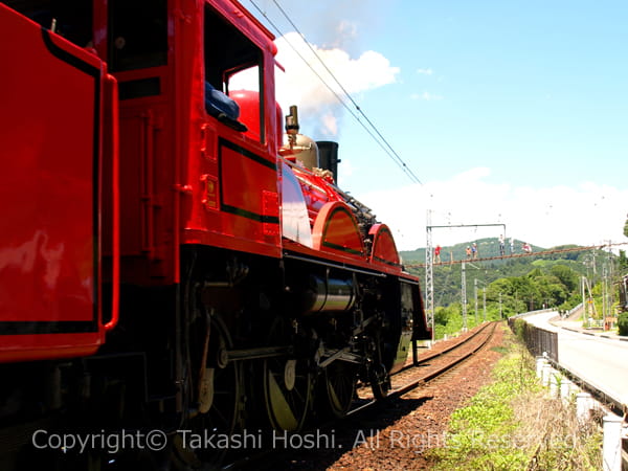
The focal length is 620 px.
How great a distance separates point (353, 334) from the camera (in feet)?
28.6

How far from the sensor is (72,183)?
10.6 ft

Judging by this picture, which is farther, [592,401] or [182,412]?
[592,401]

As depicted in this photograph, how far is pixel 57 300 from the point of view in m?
3.08

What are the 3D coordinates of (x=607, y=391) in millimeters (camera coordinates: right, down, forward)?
(4389, 2339, 9289)

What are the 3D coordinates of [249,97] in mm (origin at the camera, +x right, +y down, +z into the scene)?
(-651, -1392, 6285)

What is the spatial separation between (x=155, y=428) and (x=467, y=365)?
15.0 meters

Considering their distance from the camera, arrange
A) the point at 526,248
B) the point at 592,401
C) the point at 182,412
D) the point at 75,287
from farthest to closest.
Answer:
1. the point at 526,248
2. the point at 592,401
3. the point at 182,412
4. the point at 75,287

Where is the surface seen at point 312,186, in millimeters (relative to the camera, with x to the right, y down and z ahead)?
(-22, -673, 8594)

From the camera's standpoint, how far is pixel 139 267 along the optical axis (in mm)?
4359

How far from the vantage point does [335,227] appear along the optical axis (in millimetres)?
8078

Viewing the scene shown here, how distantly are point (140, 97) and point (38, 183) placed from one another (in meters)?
1.83

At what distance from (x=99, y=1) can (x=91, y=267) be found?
250 cm

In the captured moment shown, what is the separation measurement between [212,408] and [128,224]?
2.15 metres

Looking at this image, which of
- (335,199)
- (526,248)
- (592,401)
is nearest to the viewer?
(592,401)

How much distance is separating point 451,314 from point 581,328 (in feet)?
49.8

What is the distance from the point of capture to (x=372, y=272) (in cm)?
908

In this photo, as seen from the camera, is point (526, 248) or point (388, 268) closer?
point (388, 268)

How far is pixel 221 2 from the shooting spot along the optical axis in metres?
5.11

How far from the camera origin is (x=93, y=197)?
3359 millimetres

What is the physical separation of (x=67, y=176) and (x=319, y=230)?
4.62 m

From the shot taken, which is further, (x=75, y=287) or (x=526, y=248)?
(x=526, y=248)

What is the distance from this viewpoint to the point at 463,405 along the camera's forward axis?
33.1ft
